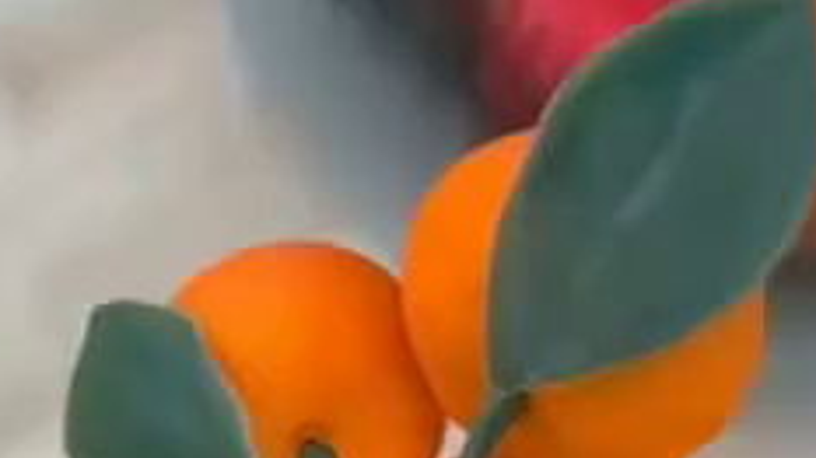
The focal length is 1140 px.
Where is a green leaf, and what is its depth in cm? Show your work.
Position in the image: (656, 211)
Opposite edges: (577, 74), (730, 303)
Size in pixels = sqrt((730 - 577)^2 + (303 - 74)^2) = 275 px
Actual size: about 2.7 cm
Distance = focal length * actual size / size in pixels = 1140 * 2.7 / 275 = 11.2 cm
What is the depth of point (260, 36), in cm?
35.1
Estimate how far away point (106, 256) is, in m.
0.33
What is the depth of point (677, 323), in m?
0.11
